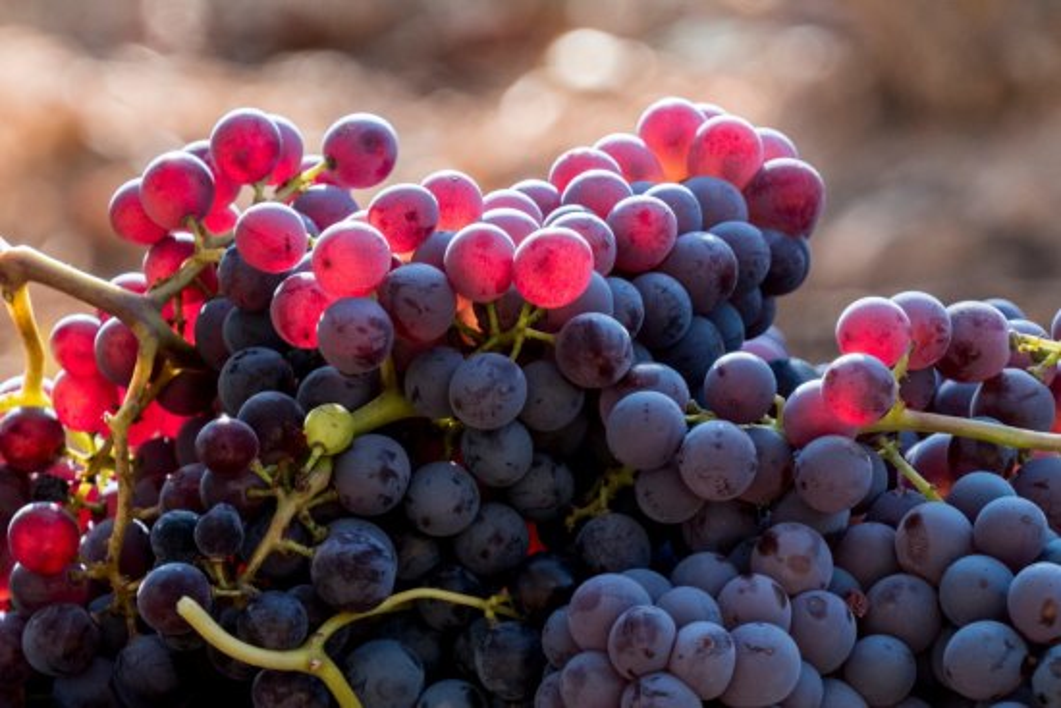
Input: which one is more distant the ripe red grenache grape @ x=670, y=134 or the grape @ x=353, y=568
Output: ripe red grenache grape
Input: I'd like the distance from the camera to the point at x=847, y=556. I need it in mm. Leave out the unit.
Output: 402
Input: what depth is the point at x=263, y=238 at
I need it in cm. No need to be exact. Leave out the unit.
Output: 41
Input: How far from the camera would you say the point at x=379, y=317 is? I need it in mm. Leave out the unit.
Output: 394
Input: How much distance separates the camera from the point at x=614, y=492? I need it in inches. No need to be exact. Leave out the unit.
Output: 16
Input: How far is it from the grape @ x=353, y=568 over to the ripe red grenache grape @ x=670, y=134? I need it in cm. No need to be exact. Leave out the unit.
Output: 12
